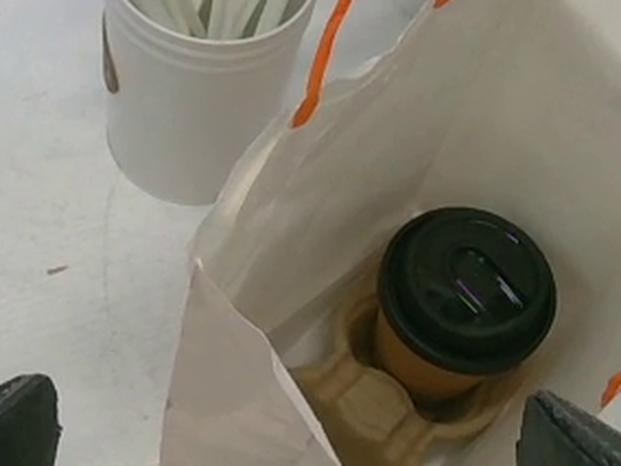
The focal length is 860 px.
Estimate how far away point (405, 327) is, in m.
0.41
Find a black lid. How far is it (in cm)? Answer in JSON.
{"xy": [464, 276], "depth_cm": 41.4}
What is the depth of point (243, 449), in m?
0.29
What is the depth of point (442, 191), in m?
0.47
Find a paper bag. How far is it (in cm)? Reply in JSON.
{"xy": [587, 101], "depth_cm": 35.9}
